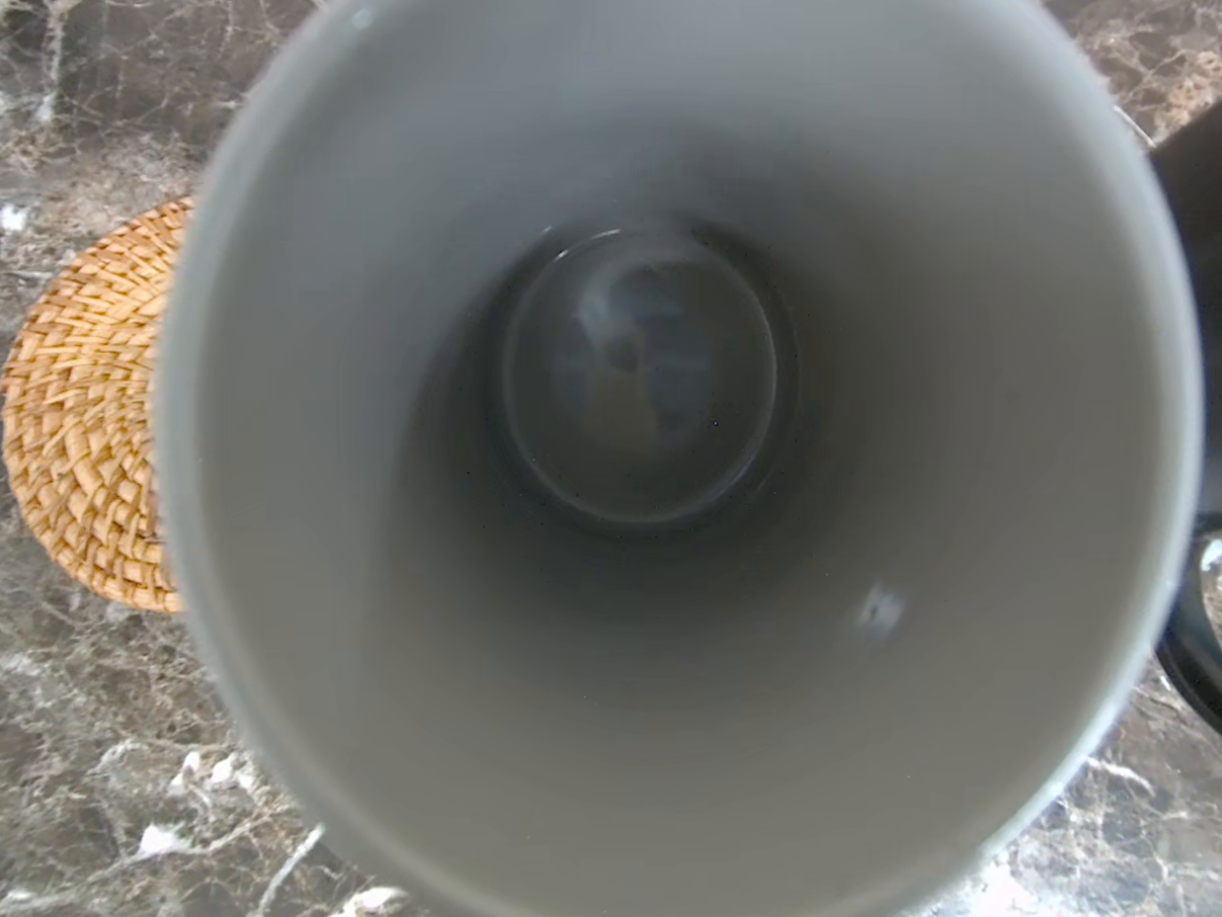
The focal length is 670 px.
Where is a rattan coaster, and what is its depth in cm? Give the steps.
Pixel: (89, 401)
Edges: (87, 587), (97, 242)
Size in pixels = √((97 - 87)² + (587 - 242)²) = 345 px
Real size ≈ 8.7 cm
Depth = focal length × real size / size in pixels = 670 × 8.7 / 345 = 16.9 cm
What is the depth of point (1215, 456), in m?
0.115
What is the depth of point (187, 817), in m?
0.163
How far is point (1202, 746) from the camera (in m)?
0.180
